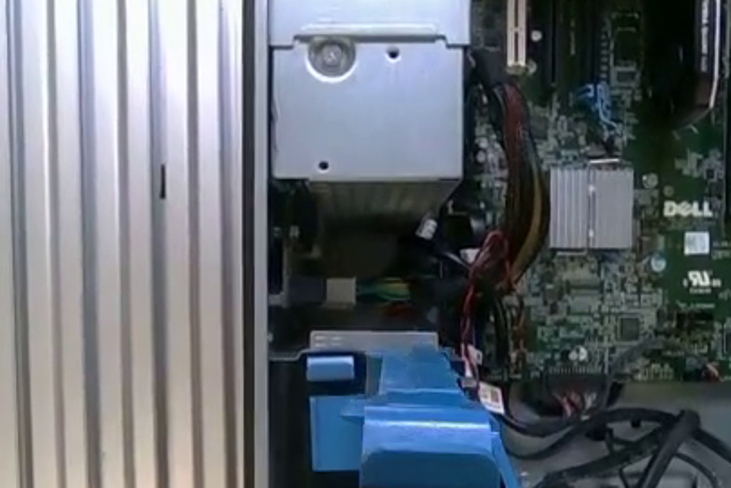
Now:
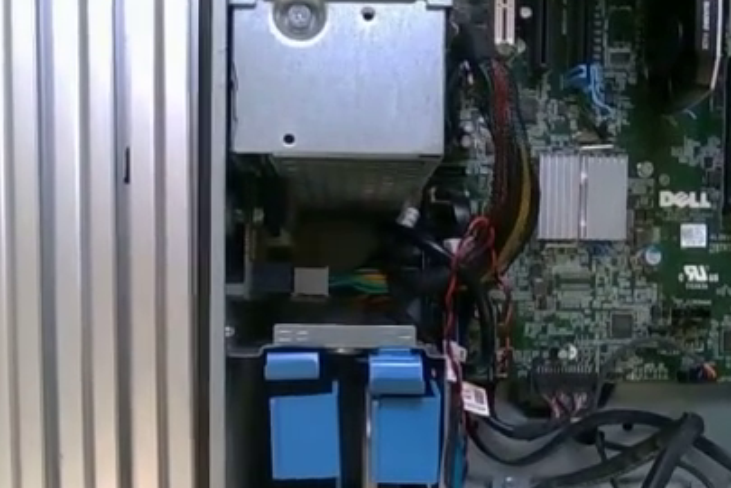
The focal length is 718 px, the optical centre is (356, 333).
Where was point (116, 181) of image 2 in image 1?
[152, 196]
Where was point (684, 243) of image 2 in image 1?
[688, 250]
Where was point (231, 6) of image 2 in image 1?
[272, 47]
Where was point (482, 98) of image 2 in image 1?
[496, 117]
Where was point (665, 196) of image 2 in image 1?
[669, 206]
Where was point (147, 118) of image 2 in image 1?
[181, 137]
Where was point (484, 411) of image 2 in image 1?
[499, 409]
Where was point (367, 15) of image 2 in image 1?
[392, 54]
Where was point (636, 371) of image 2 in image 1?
[643, 371]
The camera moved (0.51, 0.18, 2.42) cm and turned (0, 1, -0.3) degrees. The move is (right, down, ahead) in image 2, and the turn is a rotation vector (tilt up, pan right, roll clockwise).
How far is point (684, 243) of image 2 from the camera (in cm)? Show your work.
Match in image 1: (688, 250)
Lens distortion: small
Without the rotation = (688, 250) rotated by (0, -1, 0.3) degrees = (673, 252)
Parallax in x = 673 - 684 = -11 px
Pixels from centre = 673 - 356 = 317 px
Depth = (focal length * move right - pixels from centre * move ahead) / parallax = (718 * 0.51 - 317 * 2.42) / (-11) = (366.18 - 767.14) / (-11) = -400.96 / (-11) = 36.5 cm
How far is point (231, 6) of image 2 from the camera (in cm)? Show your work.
Match in image 1: (272, 47)
Lens distortion: small
Without the rotation = (272, 47) rotated by (0, -1, 0.3) degrees = (261, 46)
Parallax in y = 46 - 6 = 40 px
Pixels from centre = 46 - 333 = -287 px
Depth = (focal length * move down - pixels from centre * move ahead) / parallax = (718 * 0.18 - (-287) * 2.42) / 40 = (129.24 - (-694.54)) / 40 = 823.78 / 40 = 20.6 cm
